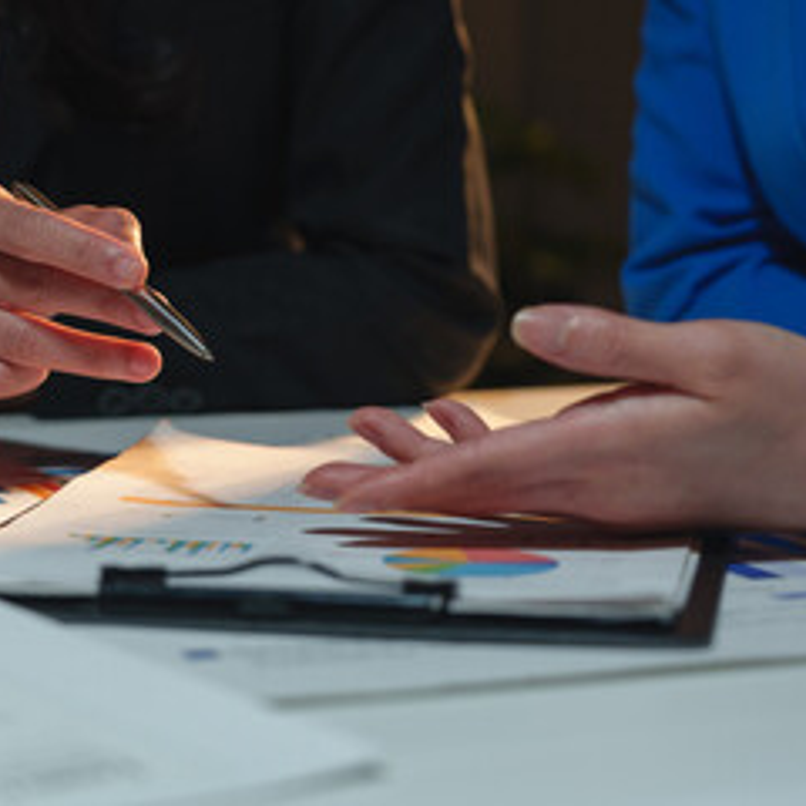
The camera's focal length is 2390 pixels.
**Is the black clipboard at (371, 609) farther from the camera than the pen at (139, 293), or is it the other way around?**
Between the black clipboard at (371, 609) and the pen at (139, 293), the greater distance from the camera belongs to the pen.

